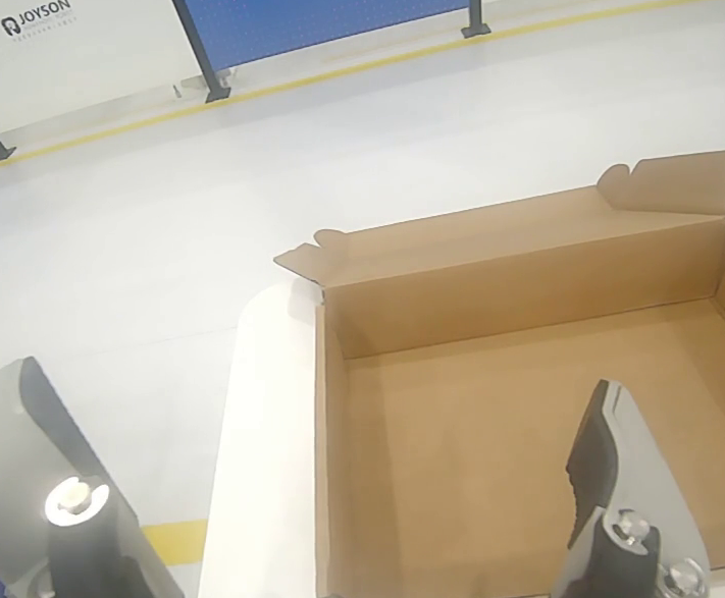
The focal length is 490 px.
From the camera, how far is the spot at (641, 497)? 8.1 centimetres
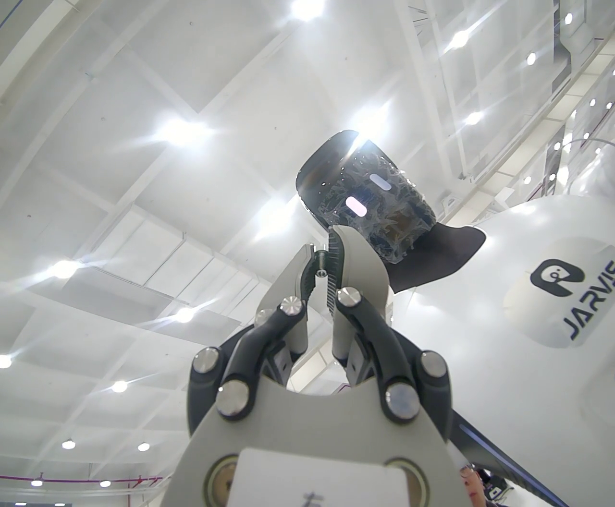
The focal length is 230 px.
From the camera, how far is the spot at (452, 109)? 365.8 centimetres
